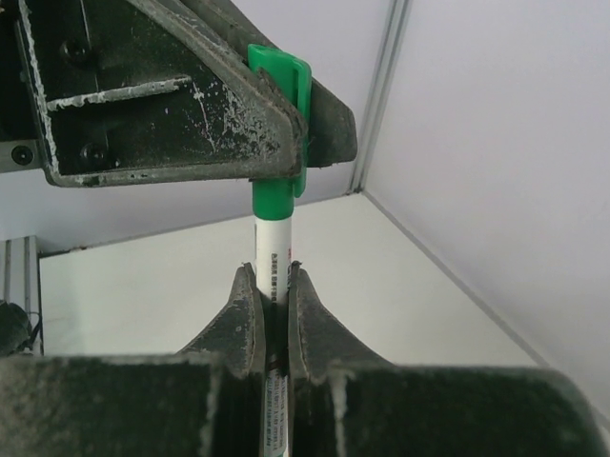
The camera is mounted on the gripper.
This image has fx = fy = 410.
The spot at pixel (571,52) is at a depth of 57 cm.
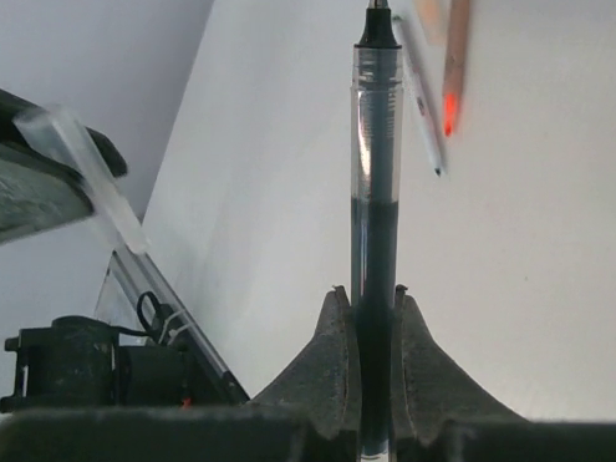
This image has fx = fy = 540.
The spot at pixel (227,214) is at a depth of 55 cm.
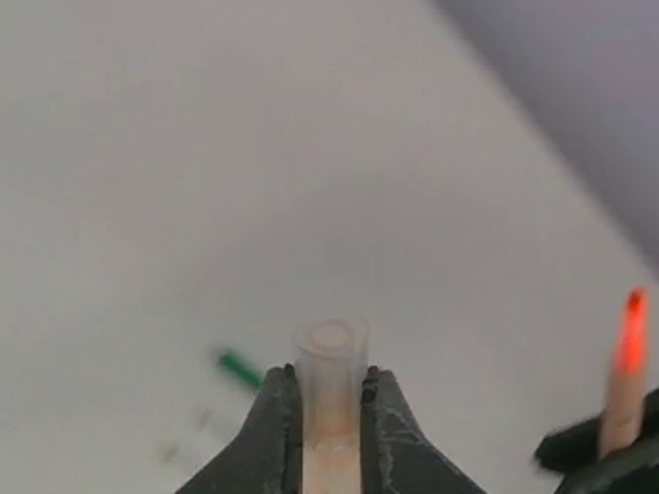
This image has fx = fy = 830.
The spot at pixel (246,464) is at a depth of 10 cm.
